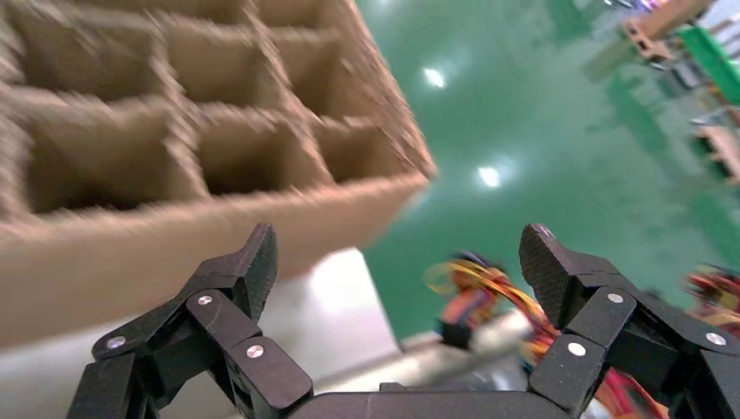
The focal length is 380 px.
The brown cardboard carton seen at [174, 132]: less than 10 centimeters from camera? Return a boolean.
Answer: False
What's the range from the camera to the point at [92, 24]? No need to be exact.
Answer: 25 centimeters.
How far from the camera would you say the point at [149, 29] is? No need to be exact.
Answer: 27 centimeters.
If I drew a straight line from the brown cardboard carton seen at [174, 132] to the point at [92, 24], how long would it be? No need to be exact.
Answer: 8 centimeters.
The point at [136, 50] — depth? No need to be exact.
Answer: 28 centimeters.
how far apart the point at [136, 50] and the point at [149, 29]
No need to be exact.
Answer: 2 centimeters.
